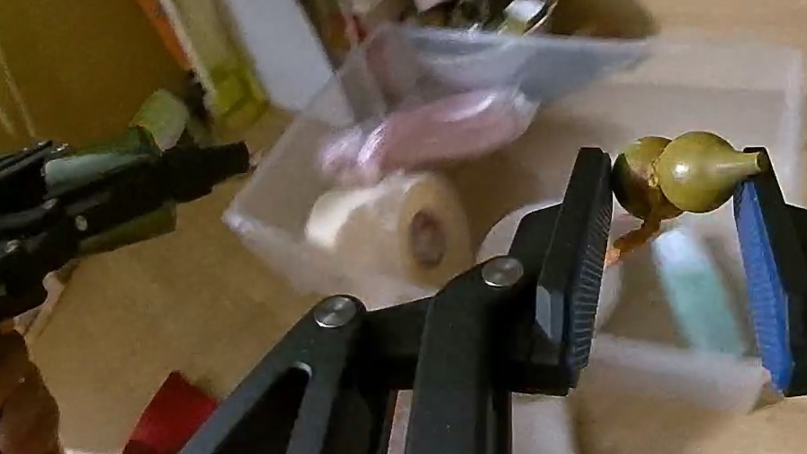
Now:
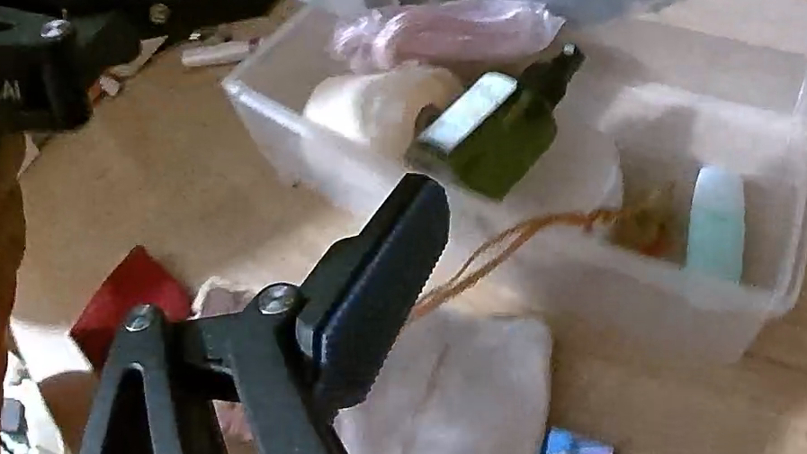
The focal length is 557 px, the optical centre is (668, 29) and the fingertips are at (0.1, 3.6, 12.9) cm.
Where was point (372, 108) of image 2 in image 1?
[367, 222]
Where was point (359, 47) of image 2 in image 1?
[345, 164]
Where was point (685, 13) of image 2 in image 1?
[657, 68]
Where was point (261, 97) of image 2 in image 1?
[262, 224]
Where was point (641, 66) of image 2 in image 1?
[621, 129]
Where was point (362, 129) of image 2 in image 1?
[359, 244]
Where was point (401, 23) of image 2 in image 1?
[381, 136]
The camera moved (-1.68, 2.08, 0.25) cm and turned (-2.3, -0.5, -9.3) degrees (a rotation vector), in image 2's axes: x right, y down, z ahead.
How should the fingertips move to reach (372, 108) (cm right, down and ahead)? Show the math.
Same point in image 1: (367, 222)
Lens distortion: too large to triangulate
Estimated depth ≈ 20.8 cm
Right of the camera ≈ -12.4 cm
Down from the camera ≈ 3.3 cm
From the fingertips = (right, down, depth) - fingertips = (-12.4, 3.3, 20.8) - (0.1, 3.6, 12.9) = (-12.5, -0.3, 7.9) cm
If I closed now, would that point be between the fingertips? no
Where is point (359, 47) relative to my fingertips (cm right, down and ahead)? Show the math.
Same point in image 1: (345, 164)
Lens distortion: too large to triangulate
Estimated depth ≈ 23.1 cm
Right of the camera ≈ -14.4 cm
Down from the camera ≈ 0.8 cm
From the fingertips = (right, down, depth) - fingertips = (-14.4, 0.8, 23.1) - (0.1, 3.6, 12.9) = (-14.5, -2.8, 10.2) cm
If I closed now, would that point be between the fingertips? no
